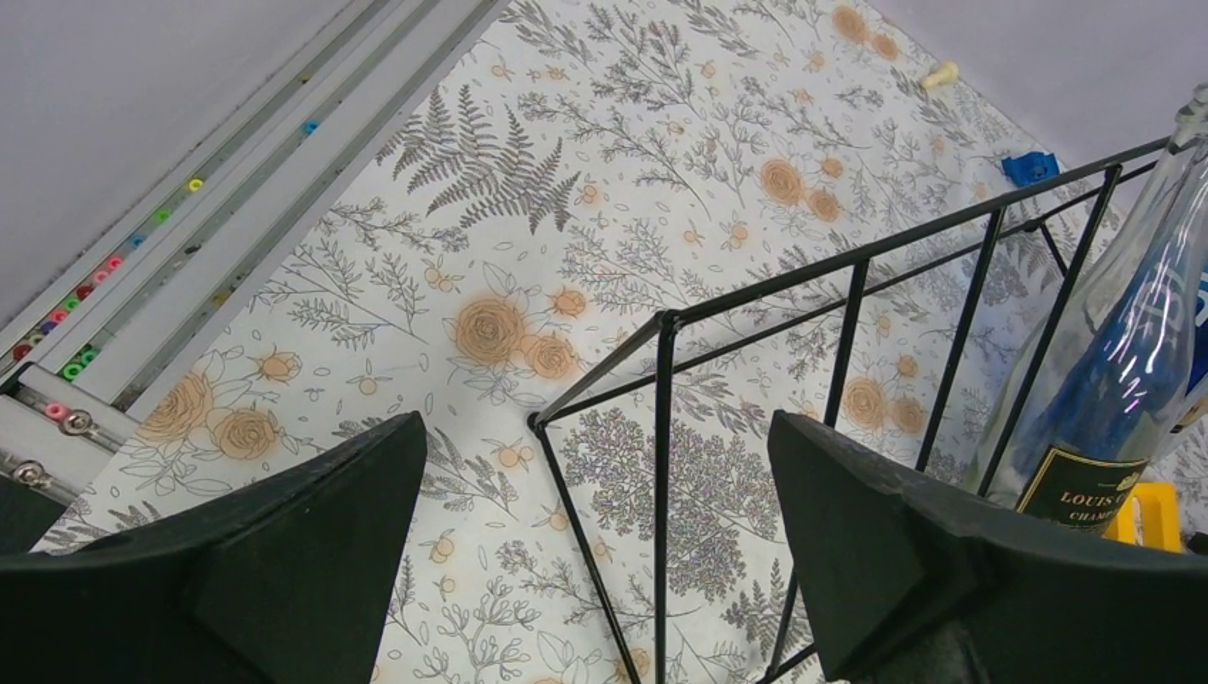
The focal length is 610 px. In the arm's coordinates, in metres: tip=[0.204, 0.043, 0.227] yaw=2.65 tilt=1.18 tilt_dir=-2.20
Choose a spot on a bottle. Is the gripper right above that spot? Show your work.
Bottle: at (1100, 413)
Where the gripper would land: (478, 484)
Gap right in the picture ≈ 0.322 m
Gap up in the picture ≈ 0.037 m
Picture right, in the arm's axes = (cos(yaw), sin(yaw)) = (cos(2.65), sin(2.65)) = (-0.882, 0.472)
Picture up, in the arm's axes = (-sin(yaw), cos(yaw)) = (-0.472, -0.882)
Move = gap right * picture right + gap up * picture up = 0.322 * (-0.882, 0.472) + 0.037 * (-0.472, -0.882) = (-0.301, 0.119) m
Target = tip + move = (0.204, 0.043) + (-0.301, 0.119) = (-0.097, 0.162) m
Distance to move = sqrt((-0.301)^2 + 0.119^2) = 0.324 m
Lined up (within 0.02 m)? 0.324 >= 0.02, so no
